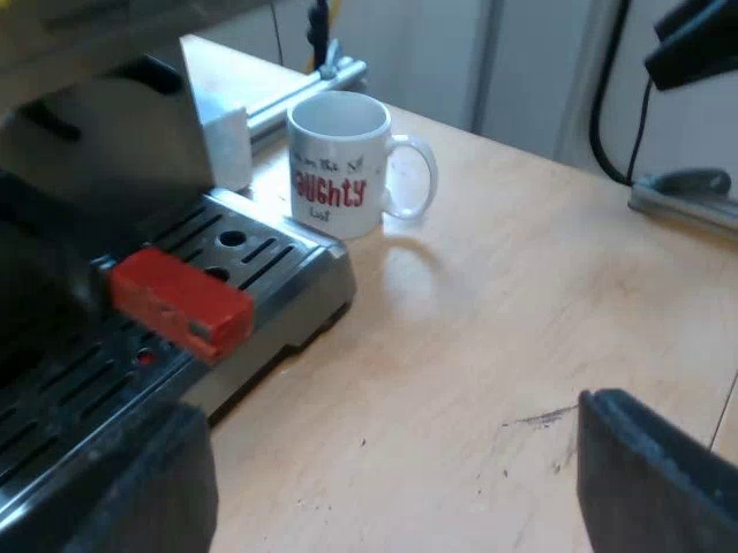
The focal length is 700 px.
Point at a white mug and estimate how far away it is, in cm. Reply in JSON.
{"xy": [340, 165], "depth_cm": 53.2}
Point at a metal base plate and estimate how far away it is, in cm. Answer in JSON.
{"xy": [686, 196], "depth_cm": 61.8}
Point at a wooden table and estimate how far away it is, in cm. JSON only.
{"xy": [519, 334], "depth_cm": 50.2}
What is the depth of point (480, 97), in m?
1.446
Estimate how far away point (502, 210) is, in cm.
62.8
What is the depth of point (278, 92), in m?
0.729
